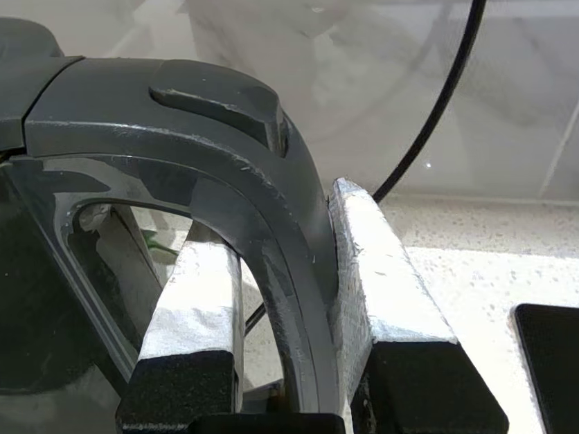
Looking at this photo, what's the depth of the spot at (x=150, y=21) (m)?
0.279 m.
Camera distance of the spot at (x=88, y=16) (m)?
0.279 m.
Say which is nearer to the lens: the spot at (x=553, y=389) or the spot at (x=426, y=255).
The spot at (x=553, y=389).
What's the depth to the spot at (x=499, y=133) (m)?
0.314 m.
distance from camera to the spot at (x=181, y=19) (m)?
0.277 m.
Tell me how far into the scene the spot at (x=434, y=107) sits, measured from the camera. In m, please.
0.278 m.
